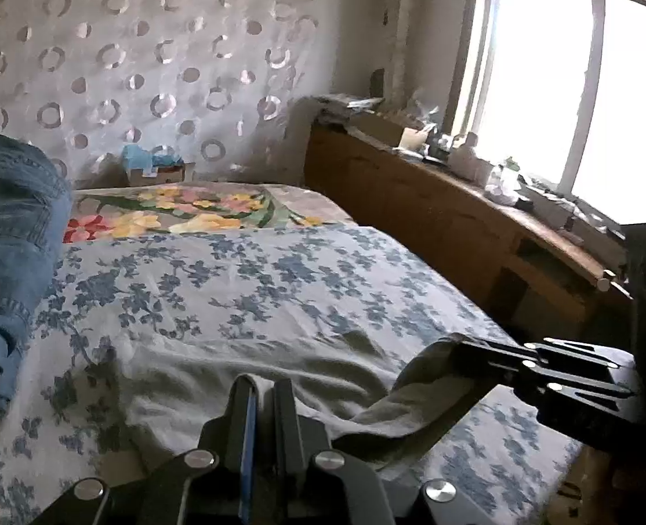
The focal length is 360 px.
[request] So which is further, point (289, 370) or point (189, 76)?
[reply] Point (189, 76) is the farther one.
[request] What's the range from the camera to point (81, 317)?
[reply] That's 27.1 cm.
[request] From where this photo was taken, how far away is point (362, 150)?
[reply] 192.5 cm or so.
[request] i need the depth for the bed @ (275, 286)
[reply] 38.9 cm or so.
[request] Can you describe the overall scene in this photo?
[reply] Black robotic grippers are holding a grey cloth over a bed in a room. The bed has floral-patterned bedding, and the wall behind it shows a pattern of circles and rings. On the right, a long wooden unit cluttered with items sits beneath a bright window.
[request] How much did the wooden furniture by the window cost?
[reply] Can't tell from the photo.
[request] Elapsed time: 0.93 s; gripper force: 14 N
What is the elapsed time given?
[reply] 0.93 s
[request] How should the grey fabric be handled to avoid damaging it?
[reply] Grip it gently and don't yank it.
